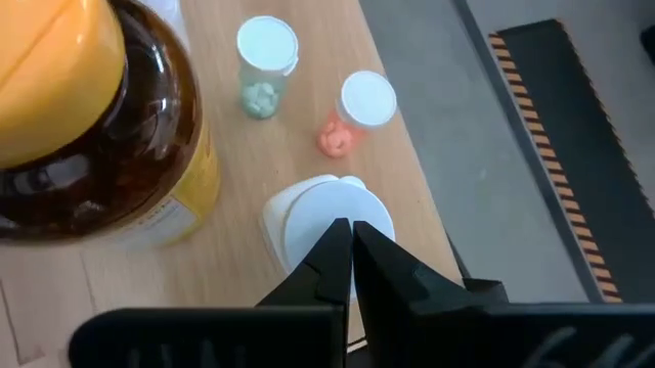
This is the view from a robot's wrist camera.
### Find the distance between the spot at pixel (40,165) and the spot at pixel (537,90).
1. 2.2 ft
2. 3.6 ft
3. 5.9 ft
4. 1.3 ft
3

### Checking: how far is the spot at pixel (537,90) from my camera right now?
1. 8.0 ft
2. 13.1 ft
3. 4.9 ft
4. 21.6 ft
3

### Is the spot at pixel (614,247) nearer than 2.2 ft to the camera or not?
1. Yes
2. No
2

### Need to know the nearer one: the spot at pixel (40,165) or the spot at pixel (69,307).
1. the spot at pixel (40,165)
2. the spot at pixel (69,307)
1

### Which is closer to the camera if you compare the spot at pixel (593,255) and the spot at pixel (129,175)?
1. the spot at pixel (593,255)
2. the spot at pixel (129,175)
2

